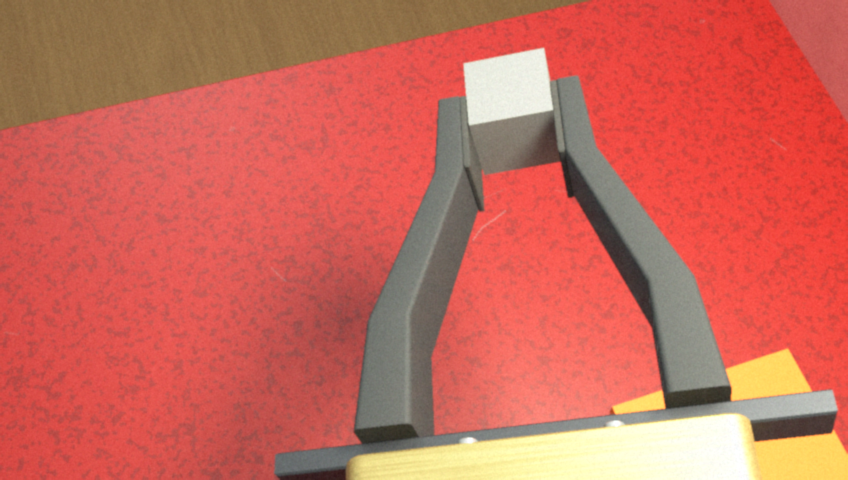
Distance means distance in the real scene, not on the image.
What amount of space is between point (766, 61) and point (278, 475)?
0.372 meters

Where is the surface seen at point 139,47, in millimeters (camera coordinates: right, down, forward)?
(-426, -288, 1540)

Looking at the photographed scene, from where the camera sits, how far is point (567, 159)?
0.925 ft

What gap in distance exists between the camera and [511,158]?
0.304 meters

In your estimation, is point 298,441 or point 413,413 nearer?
point 413,413

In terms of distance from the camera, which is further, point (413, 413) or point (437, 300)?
point (437, 300)

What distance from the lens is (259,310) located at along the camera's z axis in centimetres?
43.7

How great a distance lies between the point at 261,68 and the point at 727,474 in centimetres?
138.5

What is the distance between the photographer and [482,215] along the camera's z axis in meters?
0.467

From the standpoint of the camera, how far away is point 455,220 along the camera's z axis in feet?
0.931

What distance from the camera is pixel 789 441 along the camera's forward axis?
41.6cm

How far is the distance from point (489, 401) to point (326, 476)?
178 millimetres

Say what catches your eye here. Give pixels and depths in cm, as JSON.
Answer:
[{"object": "block", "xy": [511, 111], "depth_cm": 29.0}]

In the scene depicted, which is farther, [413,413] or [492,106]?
[492,106]

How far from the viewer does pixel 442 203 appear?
0.913ft

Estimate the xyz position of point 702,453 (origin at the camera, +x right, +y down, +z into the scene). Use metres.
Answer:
(0.060, 0.046, 0.223)

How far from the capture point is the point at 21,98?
4.863ft

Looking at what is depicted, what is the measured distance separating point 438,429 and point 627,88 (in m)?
0.201
